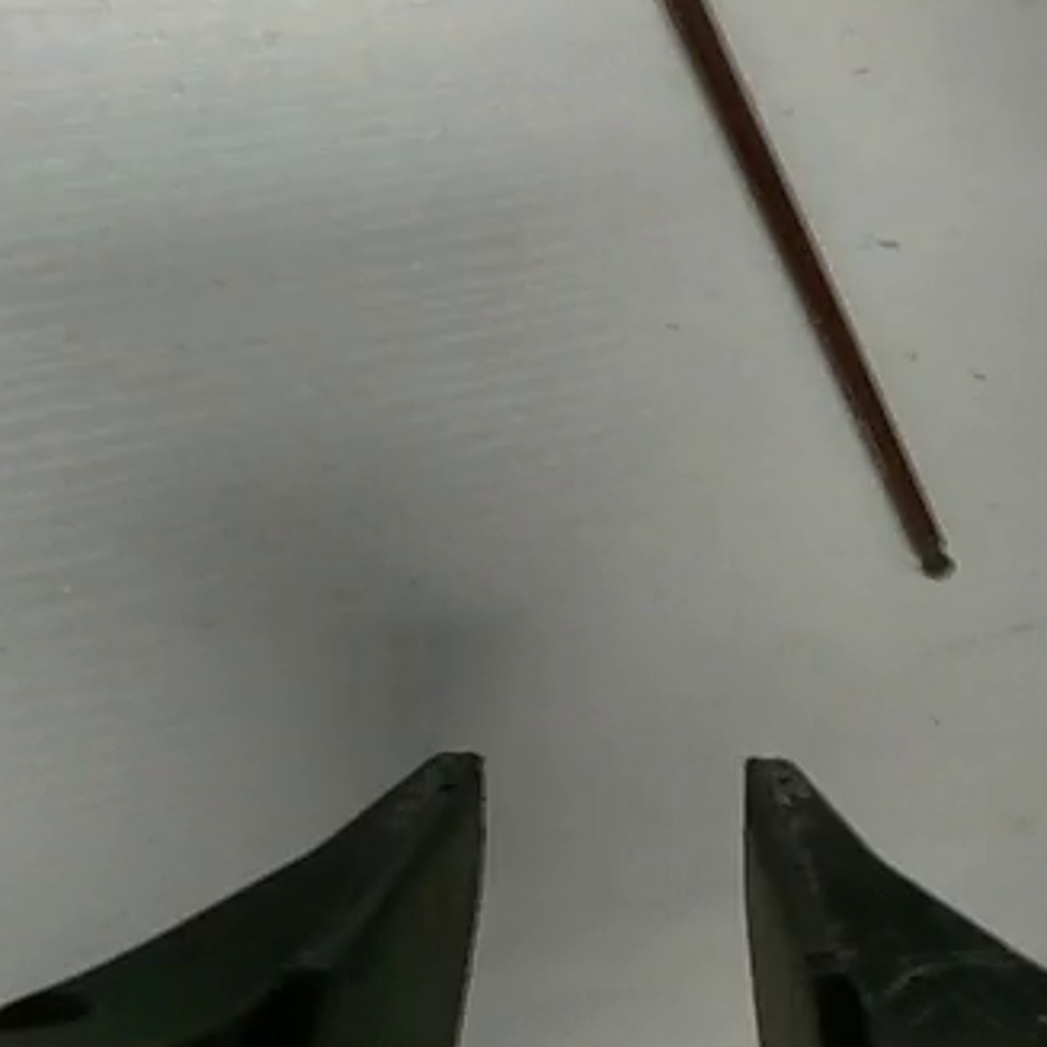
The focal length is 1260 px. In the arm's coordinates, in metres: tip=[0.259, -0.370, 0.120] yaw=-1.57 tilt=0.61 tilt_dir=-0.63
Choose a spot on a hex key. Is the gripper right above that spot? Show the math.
Hex key: pixel (712, 46)
Spot straight below the gripper: (428, 537)
Gap right in the picture ~ 0.052 m
Gap up in the picture ~ 0.084 m
Picture right, in the arm's axes = (cos(yaw), sin(yaw)) = (cos(-1.57), sin(-1.57)) = (0.001, -1.000)
Picture up, in the arm's axes = (-sin(yaw), cos(yaw)) = (1.000, 0.001)
Move = gap right * picture right + gap up * picture up = 0.052 * (0.001, -1.000) + 0.084 * (1.000, 0.001) = (0.084, -0.052) m
Target = tip + move = (0.259, -0.370) + (0.084, -0.052) = (0.343, -0.422) m
Distance to move = sqrt(0.084**2 + (-0.052)**2) = 0.099 m
Lined up (within 0.02 m)? 0.099 >= 0.02, so no
